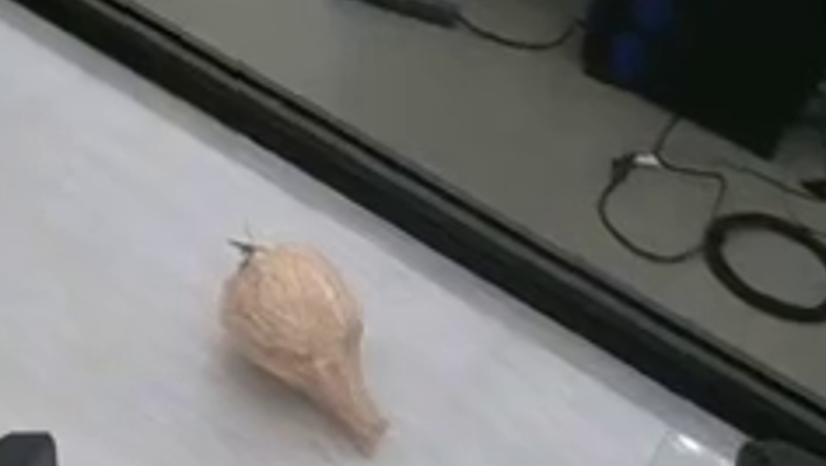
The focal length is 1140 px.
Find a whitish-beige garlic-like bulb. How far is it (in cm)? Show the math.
Location: (288, 310)
Opposite edges: (281, 375), (348, 290)
Size in the image = √((348 - 281)² + (375 - 290)²) = 108 px
Physical size ≈ 3.5 cm
Distance from the camera = focal length · physical size / size in the image = 1140 · 3.5 / 108 = 36.9 cm
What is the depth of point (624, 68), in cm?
246.7
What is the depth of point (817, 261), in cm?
212.7
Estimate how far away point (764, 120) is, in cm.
237.1
